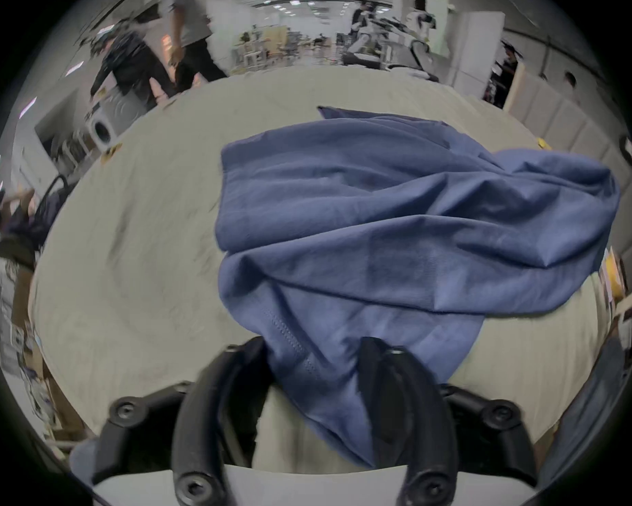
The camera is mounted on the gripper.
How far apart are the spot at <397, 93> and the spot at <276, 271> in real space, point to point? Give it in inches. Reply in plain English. Around 23.9 inches.
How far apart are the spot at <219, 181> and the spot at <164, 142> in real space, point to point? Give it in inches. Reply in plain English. Around 12.2 inches.
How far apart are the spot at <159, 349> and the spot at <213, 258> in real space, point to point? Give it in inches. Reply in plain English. Around 4.1 inches.
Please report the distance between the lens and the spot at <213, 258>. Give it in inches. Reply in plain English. Approximately 6.6 inches.
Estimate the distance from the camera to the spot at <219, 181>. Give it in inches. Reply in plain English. Approximately 8.7 inches.
